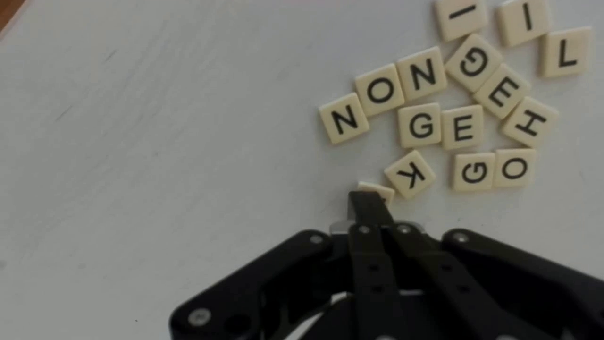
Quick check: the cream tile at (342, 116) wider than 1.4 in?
No.
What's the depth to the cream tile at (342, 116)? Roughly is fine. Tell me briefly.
It's 6 in away.
